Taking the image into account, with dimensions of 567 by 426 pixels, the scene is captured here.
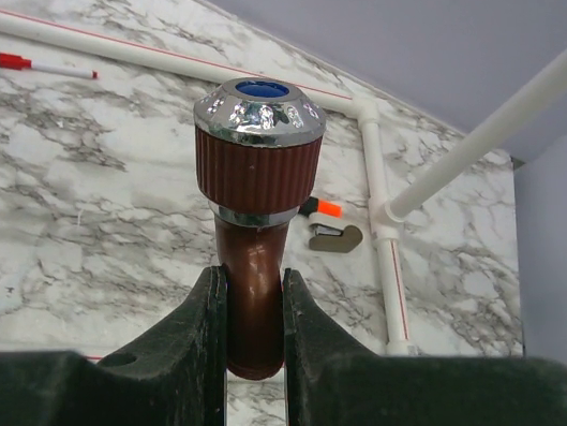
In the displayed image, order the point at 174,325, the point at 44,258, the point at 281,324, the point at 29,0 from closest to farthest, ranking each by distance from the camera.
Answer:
the point at 174,325 < the point at 281,324 < the point at 44,258 < the point at 29,0

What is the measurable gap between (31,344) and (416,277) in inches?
17.28

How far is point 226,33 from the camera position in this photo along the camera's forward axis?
2.085 feet

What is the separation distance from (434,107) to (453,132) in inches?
2.11

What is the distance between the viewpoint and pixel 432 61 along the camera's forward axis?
65.4cm

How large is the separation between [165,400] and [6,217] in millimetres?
422

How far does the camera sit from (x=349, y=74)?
2.281 feet

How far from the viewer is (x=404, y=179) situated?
0.624 metres

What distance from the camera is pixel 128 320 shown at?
15.65 inches

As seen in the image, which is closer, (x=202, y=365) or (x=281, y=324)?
(x=202, y=365)

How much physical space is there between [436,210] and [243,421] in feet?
1.311

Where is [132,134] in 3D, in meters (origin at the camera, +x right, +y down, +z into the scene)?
(-0.179, -0.093, 0.496)

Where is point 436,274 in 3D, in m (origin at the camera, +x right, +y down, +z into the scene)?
(0.204, 0.082, 0.561)

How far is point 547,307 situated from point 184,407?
66.2 centimetres

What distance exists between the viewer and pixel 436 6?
590mm

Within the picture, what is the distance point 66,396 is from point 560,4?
69.6 centimetres

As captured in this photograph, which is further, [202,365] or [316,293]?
[316,293]

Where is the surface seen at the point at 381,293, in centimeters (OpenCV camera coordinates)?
(12.0, 9.9, 51.7)

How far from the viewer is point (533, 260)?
0.659 meters

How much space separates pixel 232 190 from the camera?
0.115m

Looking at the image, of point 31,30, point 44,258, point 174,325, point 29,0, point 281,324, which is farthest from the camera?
point 29,0

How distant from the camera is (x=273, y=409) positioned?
40.7 cm

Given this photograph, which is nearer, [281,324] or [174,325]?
[174,325]
